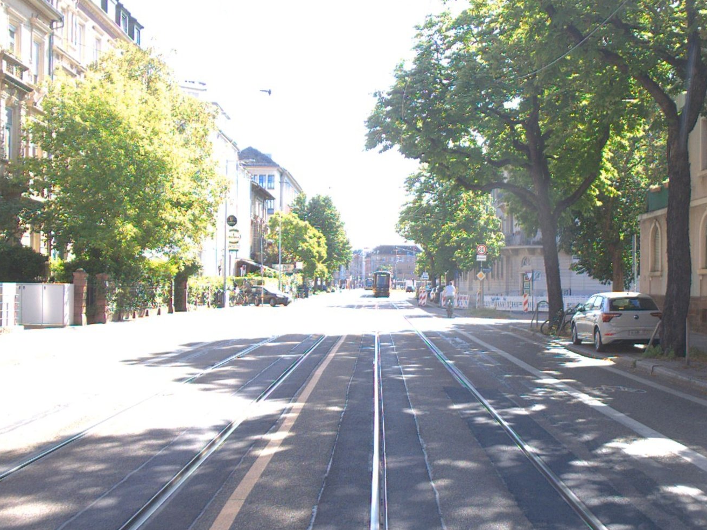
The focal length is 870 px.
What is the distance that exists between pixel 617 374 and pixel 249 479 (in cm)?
1101

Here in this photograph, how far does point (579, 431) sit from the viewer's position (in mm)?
9531

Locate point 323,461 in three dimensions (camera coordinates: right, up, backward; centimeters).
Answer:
(-26, -164, -757)

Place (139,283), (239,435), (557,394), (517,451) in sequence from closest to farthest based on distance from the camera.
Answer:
(517,451)
(239,435)
(557,394)
(139,283)

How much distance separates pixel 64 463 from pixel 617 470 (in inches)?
187

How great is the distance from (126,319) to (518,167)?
15810mm

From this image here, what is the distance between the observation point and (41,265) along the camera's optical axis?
33.4 meters

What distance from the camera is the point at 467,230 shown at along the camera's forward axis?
5236cm

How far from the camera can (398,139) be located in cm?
3257

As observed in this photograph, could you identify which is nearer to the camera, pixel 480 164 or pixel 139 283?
pixel 480 164

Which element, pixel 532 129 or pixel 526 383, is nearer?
pixel 526 383

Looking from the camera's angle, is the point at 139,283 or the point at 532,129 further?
the point at 139,283

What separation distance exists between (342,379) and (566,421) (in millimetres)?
5004

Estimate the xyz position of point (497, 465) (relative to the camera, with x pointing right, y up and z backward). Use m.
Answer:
(1.25, -1.67, -7.53)

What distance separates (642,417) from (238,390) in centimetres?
562

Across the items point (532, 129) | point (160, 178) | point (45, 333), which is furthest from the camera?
point (160, 178)

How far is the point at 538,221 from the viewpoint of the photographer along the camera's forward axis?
34.6 metres

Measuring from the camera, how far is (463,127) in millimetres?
31502

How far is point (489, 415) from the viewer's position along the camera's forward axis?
1052cm

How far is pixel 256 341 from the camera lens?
2346 centimetres

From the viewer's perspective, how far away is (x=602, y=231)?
146 feet

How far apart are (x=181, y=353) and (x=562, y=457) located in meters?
13.0

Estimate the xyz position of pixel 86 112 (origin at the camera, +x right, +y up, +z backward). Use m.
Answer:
(-10.07, 5.51, -33.26)
